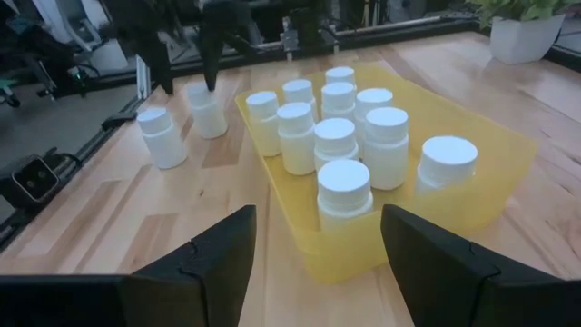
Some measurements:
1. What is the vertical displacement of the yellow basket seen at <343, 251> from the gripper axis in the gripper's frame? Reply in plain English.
Target offset 6.5 centimetres down.
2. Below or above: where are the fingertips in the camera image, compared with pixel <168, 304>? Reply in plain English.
The fingertips appear above pixel <168, 304> in the camera image.
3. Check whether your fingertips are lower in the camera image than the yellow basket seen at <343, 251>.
No.
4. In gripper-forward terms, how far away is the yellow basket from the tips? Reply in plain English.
Roughly 6.5 centimetres.
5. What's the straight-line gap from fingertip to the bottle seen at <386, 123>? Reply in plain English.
About 16.4 centimetres.
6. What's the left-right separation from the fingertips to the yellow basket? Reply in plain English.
From here, 2.3 centimetres right.
